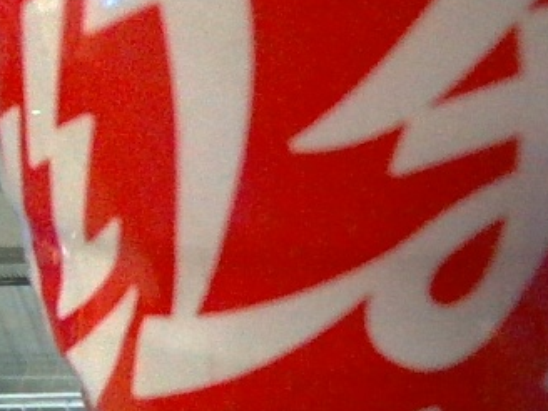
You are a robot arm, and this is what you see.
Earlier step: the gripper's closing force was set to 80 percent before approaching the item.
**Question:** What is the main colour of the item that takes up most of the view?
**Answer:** The item is mainly red.

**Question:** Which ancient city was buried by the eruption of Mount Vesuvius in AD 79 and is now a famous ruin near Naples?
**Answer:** The city was Pompeii.

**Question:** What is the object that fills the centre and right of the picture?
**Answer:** It is a close-up of a curved, slightly shiny item that looks like product packaging.

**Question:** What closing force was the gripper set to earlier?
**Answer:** The gripper's closing force was set to 80 percent.

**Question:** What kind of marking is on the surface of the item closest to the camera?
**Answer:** Large, bold, stylised white lettering

**Question:** The point at (361, 197) to the spot at (456, 199), how far?
**Answer:** distance from the point at (361, 197) to the spot at (456, 199) is roughly 1 centimetre

**Question:** Range to the point at (361, 197)?
**Answer:** The depth of the point at (361, 197) is 7 centimetres.

**Question:** Please report the distance between the lens and the spot at (443, 71).
**Answer:** The distance between the camera and the spot at (443, 71) comes out to 6 centimetres.

